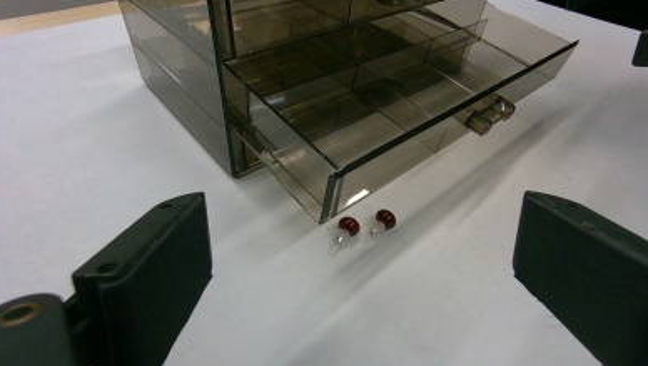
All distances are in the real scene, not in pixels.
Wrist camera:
**Question:** What's the length of the vector from the spot at (637, 214) to the spot at (314, 76)?
**Answer:** Around 212 millimeters.

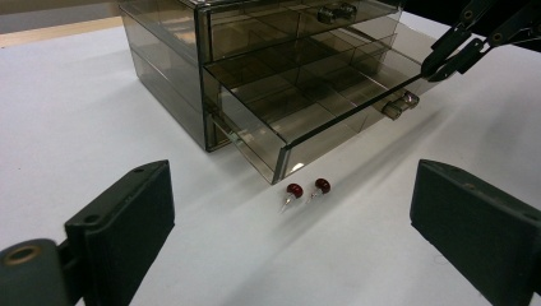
**Question:** What's the length of the vector from the spot at (188, 249) to the spot at (292, 21)?
**Answer:** Around 163 millimeters.

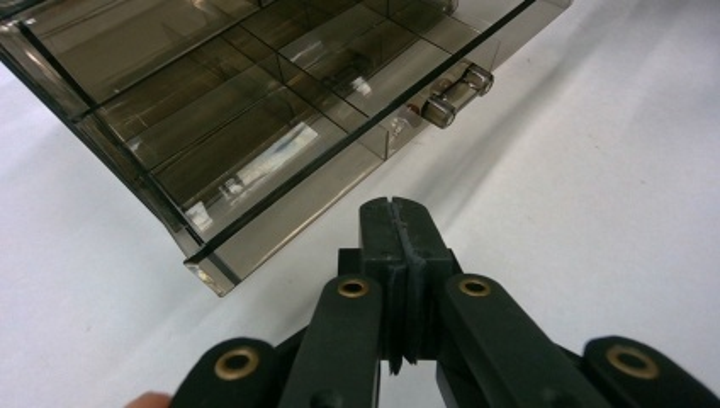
**Question:** What's the length of the vector from the spot at (651, 223) to the spot at (209, 291)?
**Answer:** Around 195 millimeters.

